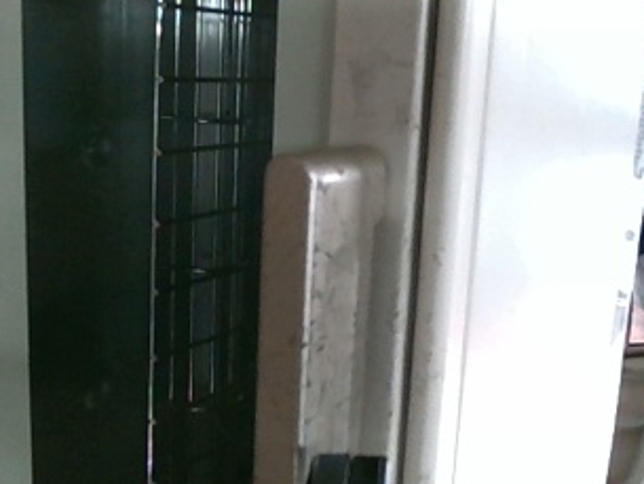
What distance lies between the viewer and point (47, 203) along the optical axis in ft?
0.847

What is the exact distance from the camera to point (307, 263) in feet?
0.514

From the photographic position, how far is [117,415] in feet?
0.960

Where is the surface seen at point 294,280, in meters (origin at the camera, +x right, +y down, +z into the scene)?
(-0.005, 0.007, 0.158)

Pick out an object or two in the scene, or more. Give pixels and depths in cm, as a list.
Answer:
- bar handle (315, 313): 16.2 cm

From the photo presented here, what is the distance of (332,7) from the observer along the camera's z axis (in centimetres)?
17.3

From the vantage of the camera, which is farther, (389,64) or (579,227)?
(579,227)

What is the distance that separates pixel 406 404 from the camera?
182 mm

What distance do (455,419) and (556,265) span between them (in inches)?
2.69

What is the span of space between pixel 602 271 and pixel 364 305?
0.449ft

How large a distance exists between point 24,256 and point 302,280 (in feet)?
0.443

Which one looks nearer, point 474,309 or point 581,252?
point 474,309

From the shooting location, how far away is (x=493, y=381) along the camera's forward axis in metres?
0.205

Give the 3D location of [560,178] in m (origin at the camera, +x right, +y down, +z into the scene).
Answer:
(0.067, -0.018, 0.222)

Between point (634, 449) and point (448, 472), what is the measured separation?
1289 mm

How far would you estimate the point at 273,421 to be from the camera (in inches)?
6.59

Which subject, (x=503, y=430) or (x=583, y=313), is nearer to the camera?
(x=503, y=430)

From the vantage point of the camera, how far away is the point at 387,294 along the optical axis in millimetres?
174
